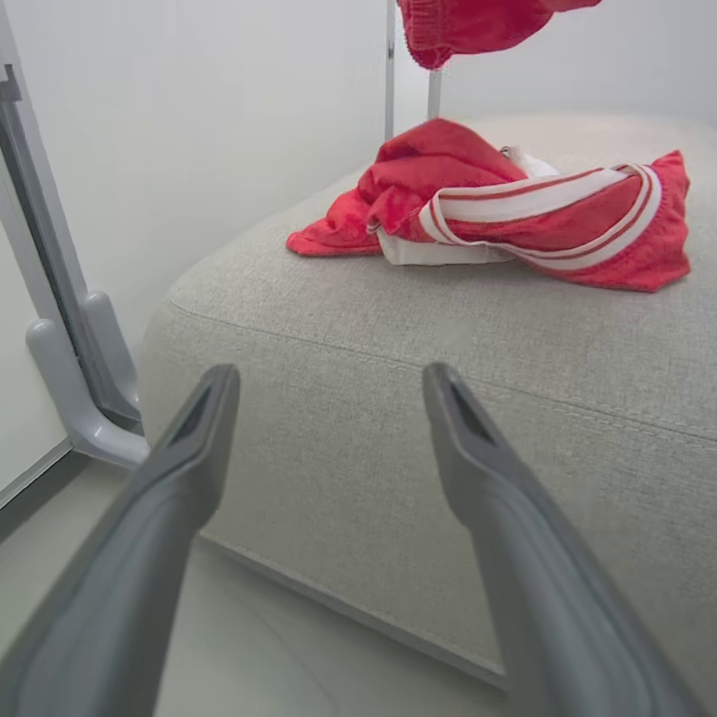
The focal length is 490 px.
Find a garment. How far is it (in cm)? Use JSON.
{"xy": [447, 205], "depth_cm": 29.8}
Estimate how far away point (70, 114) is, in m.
0.558
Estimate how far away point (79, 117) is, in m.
0.570
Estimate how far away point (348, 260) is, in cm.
37.4
